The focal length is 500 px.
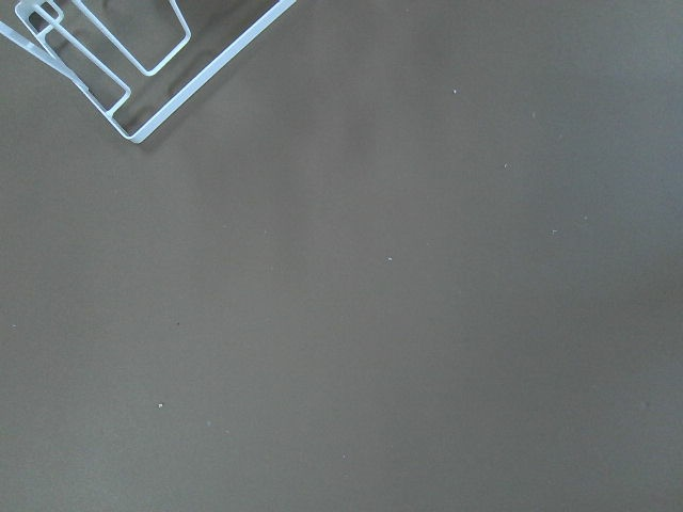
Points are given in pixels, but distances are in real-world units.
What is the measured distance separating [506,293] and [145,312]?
268 mm

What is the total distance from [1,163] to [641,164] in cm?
47.8

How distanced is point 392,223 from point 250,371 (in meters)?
0.152

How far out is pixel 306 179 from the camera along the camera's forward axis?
36.9cm

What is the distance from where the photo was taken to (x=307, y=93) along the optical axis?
0.369m

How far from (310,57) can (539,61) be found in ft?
0.556

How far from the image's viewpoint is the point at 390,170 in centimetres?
36.8

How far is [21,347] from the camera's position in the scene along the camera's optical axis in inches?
14.66

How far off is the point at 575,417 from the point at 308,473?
20.1cm

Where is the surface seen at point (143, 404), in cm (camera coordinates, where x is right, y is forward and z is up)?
(-14.8, 37.0, -10.9)

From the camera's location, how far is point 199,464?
36.9 centimetres

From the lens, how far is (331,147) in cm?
36.8

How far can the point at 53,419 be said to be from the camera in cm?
37.1

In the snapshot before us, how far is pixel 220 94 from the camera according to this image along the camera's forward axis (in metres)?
0.370

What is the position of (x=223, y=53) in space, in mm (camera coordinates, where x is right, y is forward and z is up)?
(-88, 370, 153)

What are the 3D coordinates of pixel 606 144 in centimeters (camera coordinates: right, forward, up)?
(19.5, 36.5, 8.4)

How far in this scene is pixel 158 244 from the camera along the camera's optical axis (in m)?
0.371

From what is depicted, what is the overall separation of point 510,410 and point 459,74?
25.1cm
